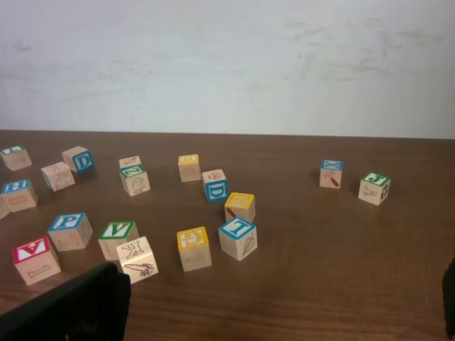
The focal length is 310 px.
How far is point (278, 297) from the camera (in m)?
0.289
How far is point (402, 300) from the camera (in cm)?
28.3
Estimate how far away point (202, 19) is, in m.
0.551
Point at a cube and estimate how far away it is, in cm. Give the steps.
Location: (36, 259)
Edges: (28, 243), (43, 278)
Apparent size = sqrt((43 - 28)**2 + (278 - 243)**2) = 38 px
Actual size ~ 4.0 cm
Distance from the camera = focal length * actual size / apparent size = 310 * 4.0 / 38 = 32.6 cm
